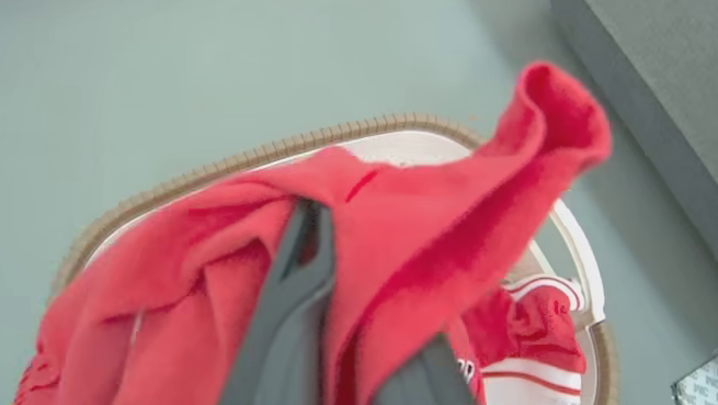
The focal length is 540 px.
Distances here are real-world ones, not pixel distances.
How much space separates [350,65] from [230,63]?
12.6 cm

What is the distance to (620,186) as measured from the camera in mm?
563

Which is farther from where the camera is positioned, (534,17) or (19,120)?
(534,17)

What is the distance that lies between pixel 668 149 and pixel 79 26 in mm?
584

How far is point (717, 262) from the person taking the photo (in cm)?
54.6

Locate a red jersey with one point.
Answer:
(437,217)

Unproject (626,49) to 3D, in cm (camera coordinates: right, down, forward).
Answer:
(24.3, -13.9, 48.4)

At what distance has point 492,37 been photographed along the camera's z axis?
2.011 feet

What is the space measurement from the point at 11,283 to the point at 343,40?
392 millimetres

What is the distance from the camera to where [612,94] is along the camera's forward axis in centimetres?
54.2

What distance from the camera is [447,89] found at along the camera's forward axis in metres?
0.573

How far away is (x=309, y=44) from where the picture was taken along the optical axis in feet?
1.849

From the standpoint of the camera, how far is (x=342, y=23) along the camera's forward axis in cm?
58.3

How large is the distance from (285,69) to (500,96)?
0.768 feet

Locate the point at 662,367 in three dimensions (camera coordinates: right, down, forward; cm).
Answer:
(26.7, 14.4, 49.3)

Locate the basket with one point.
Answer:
[285, 147]

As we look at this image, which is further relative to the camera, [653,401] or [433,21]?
[433,21]

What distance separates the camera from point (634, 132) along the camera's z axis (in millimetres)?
534

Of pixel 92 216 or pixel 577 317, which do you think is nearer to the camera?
pixel 577 317
